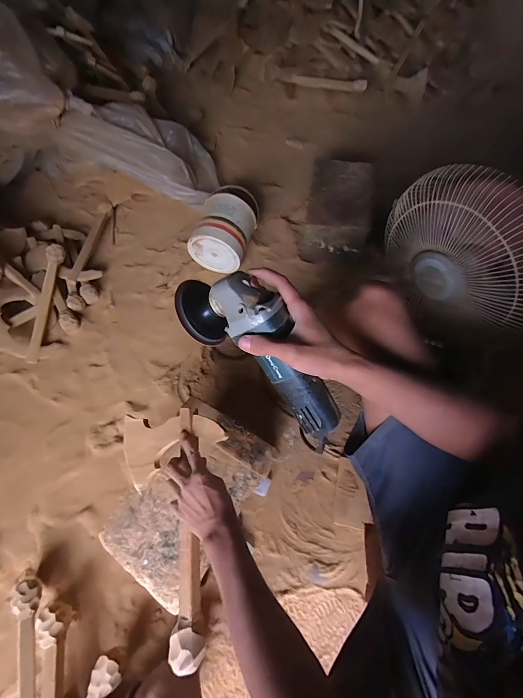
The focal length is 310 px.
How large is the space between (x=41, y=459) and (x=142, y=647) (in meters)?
0.495

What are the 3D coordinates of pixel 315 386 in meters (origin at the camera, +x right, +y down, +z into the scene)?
(0.071, 0.050, 0.415)

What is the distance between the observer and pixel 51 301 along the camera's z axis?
996mm

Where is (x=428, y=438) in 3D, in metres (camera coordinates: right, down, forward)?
(0.221, 0.119, 0.416)

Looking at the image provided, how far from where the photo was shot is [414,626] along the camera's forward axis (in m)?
0.374

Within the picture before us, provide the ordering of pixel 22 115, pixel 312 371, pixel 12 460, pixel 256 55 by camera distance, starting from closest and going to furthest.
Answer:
pixel 312 371 < pixel 12 460 < pixel 22 115 < pixel 256 55

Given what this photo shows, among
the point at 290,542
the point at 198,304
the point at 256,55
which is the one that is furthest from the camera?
the point at 256,55

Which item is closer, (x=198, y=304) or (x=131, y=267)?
(x=198, y=304)

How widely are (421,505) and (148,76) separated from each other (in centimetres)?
164.5

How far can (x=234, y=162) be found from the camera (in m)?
1.379

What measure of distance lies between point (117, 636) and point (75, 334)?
2.576 ft

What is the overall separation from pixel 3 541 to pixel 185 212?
111.0 centimetres

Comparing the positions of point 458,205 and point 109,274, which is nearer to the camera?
point 458,205

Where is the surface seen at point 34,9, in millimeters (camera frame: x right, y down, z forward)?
(-736, -1101, 1019)

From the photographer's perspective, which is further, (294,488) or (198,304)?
(294,488)

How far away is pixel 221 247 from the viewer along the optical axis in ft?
3.212

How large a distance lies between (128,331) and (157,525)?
0.595 meters

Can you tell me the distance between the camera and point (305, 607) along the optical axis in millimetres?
656

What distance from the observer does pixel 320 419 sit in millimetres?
426

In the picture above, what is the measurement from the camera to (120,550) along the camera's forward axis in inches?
23.10

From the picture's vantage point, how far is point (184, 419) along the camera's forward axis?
57.5cm

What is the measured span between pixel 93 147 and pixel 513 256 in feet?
3.984

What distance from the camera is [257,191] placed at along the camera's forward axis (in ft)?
3.997
